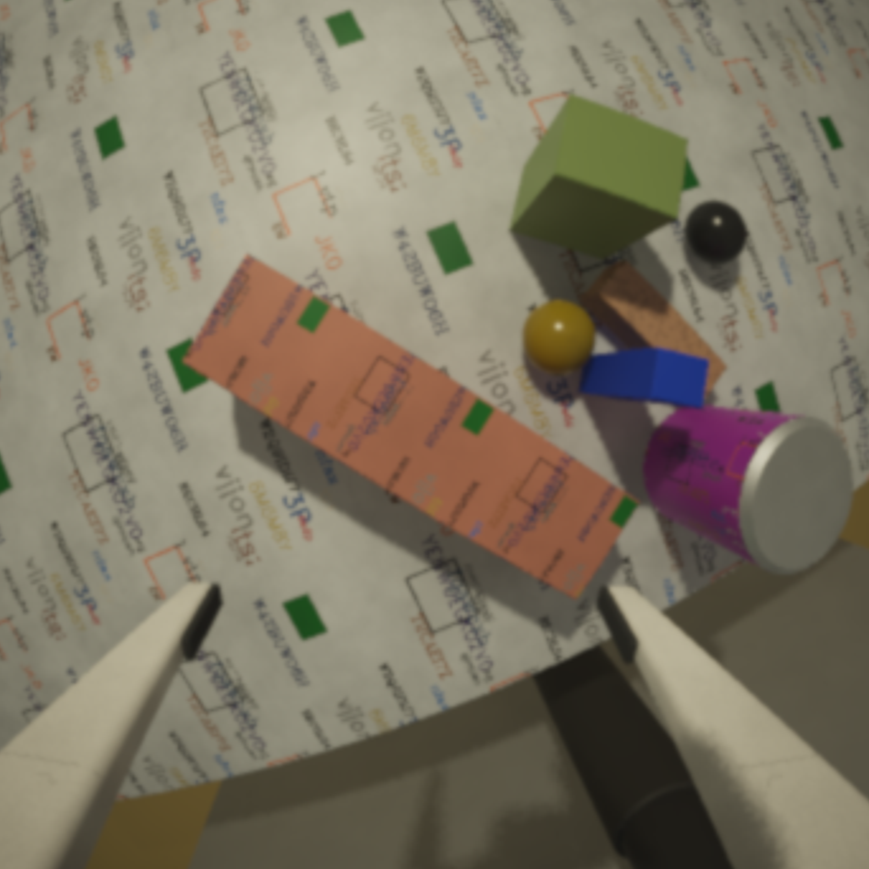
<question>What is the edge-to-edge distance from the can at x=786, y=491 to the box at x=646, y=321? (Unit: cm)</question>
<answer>0.5 centimetres</answer>
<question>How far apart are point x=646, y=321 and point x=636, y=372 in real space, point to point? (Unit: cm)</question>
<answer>5.9 centimetres</answer>
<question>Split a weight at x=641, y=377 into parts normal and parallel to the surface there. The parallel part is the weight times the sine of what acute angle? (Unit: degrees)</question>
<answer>89°</answer>
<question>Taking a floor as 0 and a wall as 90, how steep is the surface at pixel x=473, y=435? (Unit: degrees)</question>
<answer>0°</answer>
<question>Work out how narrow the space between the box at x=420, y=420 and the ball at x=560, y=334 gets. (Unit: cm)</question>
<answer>3.2 centimetres</answer>
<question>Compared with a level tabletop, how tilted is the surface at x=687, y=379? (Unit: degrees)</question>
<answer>0°</answer>
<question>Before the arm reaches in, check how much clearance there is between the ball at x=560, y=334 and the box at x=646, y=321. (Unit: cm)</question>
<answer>1.0 centimetres</answer>
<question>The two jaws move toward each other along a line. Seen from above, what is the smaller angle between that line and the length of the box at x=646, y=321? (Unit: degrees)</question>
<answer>40°</answer>
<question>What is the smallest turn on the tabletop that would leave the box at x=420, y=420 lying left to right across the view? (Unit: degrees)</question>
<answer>32°</answer>
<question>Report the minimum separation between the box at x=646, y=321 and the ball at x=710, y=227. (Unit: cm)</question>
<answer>4.3 centimetres</answer>
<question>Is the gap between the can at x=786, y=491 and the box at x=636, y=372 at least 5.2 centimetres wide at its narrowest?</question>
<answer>nope</answer>
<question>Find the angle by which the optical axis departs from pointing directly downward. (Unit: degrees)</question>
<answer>7°</answer>
